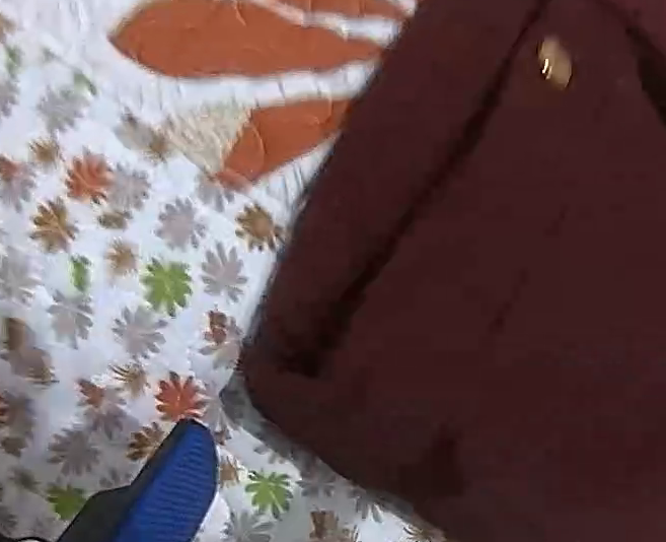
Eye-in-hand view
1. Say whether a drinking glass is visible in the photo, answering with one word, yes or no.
No
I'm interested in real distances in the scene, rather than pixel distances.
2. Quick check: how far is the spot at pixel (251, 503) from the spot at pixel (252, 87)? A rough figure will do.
11 centimeters
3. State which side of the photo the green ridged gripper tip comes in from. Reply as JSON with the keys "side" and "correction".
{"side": "bottom left", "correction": "the ridged gripper tip is blue, not green"}
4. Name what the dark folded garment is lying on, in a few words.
a floral-patterned fabric
